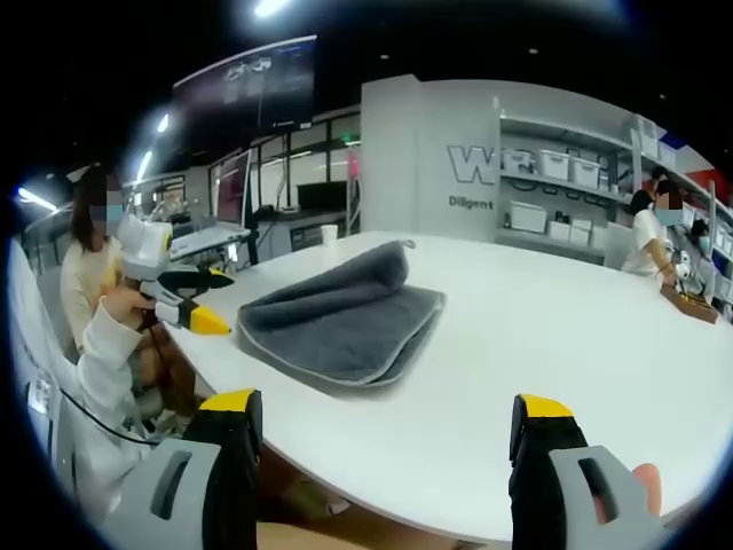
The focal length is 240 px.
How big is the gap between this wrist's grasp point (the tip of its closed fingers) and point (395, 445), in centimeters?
11.8

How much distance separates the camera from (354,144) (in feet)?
10.647

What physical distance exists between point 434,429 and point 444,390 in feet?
0.202

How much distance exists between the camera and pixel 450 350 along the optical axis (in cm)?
34.2

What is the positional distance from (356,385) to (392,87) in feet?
10.799

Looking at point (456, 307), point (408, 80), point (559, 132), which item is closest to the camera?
point (456, 307)

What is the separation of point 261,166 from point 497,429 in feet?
18.052

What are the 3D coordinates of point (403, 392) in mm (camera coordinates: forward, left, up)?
(265, -27, -125)

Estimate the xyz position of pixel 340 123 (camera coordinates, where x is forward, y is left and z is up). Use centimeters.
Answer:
(323.1, 64.0, 262.1)

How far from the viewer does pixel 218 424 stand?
68 mm

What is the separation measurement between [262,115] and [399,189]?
8.045 feet

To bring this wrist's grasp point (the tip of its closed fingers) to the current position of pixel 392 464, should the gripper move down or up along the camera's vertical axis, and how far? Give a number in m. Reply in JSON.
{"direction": "down", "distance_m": 0.105}

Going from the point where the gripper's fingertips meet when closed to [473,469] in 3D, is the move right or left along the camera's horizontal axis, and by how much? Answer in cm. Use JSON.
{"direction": "right", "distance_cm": 7.3}

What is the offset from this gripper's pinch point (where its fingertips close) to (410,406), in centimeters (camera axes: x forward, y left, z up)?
(11.7, -2.2, -7.8)

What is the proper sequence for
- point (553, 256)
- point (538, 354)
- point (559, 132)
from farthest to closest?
point (559, 132)
point (553, 256)
point (538, 354)

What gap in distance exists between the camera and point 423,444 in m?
0.196

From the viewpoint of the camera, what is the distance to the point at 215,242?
54.9 centimetres

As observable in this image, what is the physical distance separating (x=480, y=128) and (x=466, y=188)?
0.776m

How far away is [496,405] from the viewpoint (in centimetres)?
23.3

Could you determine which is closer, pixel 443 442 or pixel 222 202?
pixel 443 442

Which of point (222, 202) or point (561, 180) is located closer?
point (222, 202)

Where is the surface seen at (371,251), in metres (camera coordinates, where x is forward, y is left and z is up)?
(0.449, 0.016, 0.064)

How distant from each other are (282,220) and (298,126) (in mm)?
1887

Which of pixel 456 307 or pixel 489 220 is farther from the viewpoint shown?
pixel 489 220

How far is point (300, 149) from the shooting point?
3.719 m

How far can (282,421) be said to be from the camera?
215 millimetres

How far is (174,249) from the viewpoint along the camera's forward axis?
0.491 m
